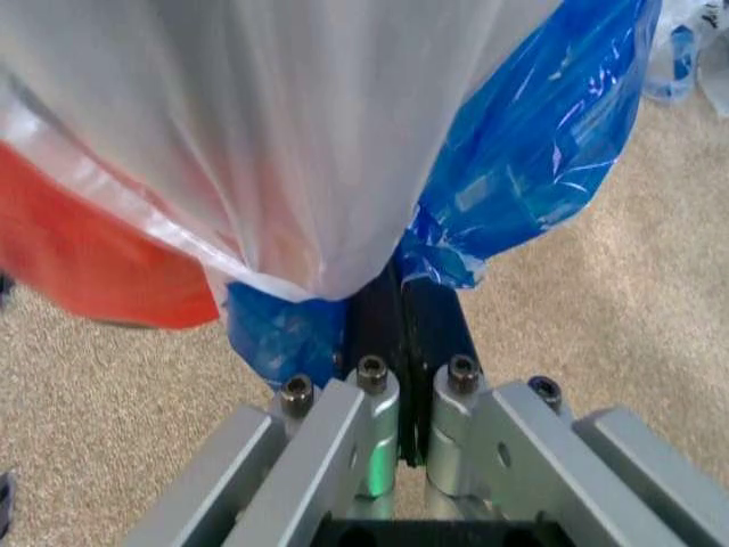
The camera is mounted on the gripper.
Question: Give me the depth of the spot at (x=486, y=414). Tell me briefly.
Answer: Approximately 0.080 metres.

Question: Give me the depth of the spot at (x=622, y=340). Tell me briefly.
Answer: Approximately 0.422 metres.

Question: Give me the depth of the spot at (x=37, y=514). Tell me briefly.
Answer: Approximately 0.296 metres.

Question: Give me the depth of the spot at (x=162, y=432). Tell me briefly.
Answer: Approximately 0.330 metres.

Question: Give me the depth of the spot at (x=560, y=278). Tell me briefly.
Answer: Approximately 0.445 metres.

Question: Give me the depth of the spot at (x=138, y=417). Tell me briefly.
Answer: Approximately 0.332 metres.

